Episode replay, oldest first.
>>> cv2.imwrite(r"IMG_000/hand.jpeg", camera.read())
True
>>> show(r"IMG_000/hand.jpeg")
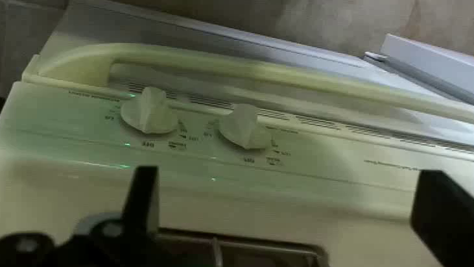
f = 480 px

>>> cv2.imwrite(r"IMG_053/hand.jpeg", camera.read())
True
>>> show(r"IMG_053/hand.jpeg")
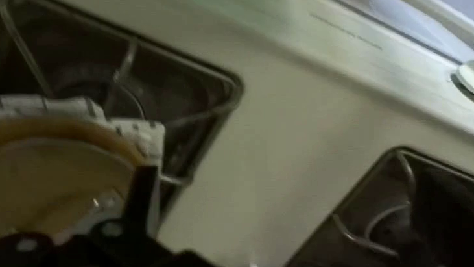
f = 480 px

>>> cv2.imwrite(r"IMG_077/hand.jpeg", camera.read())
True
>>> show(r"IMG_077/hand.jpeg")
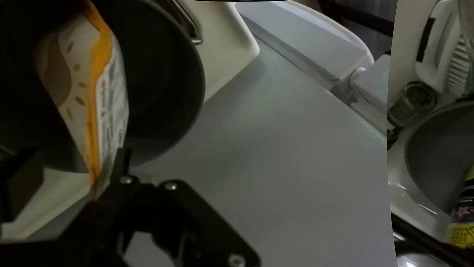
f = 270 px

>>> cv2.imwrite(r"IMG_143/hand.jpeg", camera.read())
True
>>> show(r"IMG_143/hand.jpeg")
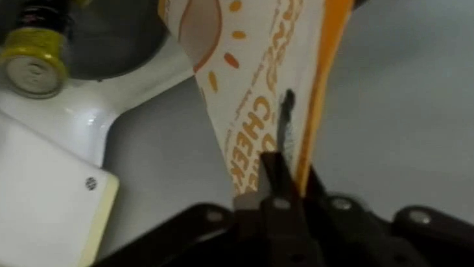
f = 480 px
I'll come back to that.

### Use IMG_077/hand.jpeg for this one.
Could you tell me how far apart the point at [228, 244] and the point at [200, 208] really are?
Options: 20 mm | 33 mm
20 mm

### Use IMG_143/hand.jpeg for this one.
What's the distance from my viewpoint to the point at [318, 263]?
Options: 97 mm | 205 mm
97 mm

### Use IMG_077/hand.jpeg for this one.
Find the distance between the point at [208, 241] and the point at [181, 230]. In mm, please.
10 mm.

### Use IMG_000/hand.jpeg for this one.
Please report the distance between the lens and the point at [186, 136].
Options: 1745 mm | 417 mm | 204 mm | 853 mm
417 mm

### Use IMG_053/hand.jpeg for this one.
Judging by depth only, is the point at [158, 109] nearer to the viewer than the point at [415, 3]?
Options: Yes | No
Yes

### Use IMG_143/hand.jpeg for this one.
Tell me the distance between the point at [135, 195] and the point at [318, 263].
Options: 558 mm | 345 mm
558 mm

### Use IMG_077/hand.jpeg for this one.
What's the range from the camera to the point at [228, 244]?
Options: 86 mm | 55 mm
86 mm

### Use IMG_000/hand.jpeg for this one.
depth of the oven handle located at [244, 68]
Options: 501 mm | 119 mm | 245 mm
501 mm

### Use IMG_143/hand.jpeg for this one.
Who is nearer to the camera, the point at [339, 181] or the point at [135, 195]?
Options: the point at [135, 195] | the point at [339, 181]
the point at [339, 181]

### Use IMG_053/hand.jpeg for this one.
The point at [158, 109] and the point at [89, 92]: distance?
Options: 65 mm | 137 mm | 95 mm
65 mm

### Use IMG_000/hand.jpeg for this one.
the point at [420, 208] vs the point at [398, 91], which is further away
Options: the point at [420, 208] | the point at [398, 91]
the point at [398, 91]

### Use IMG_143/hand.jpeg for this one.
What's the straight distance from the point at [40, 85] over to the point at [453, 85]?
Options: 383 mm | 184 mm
383 mm

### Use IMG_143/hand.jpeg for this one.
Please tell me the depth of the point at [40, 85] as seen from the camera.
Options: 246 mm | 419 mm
419 mm

